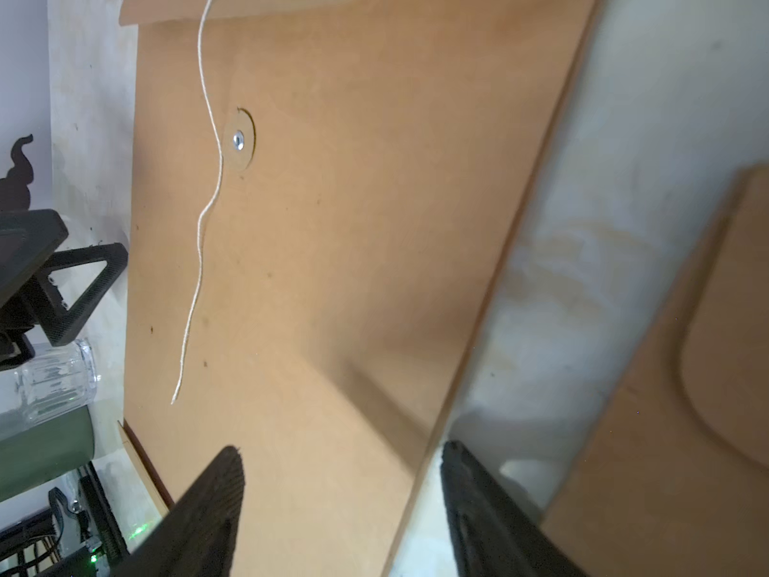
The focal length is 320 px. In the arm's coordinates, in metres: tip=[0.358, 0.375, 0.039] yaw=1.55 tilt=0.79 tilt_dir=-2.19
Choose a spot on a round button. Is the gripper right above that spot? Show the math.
Round button: at (238, 140)
Where the gripper would land: (375, 438)
Offset right in the picture ~ -0.070 m
Offset up in the picture ~ 0.104 m
Picture right, in the arm's axes = (cos(yaw), sin(yaw)) = (cos(1.55), sin(1.55)) = (0.021, 1.000)
Picture up, in the arm's axes = (-sin(yaw), cos(yaw)) = (-1.000, 0.021)
Move = offset right * picture right + offset up * picture up = -0.070 * (0.021, 1.000) + 0.104 * (-1.000, 0.021) = (-0.105, -0.068) m
Goal = tip + move = (0.358, 0.375) + (-0.105, -0.068) = (0.253, 0.307) m
Distance to move = sqrt((-0.105)**2 + (-0.068)**2) = 0.125 m
Lined up (within 0.02 m)? 0.125 >= 0.02, so no
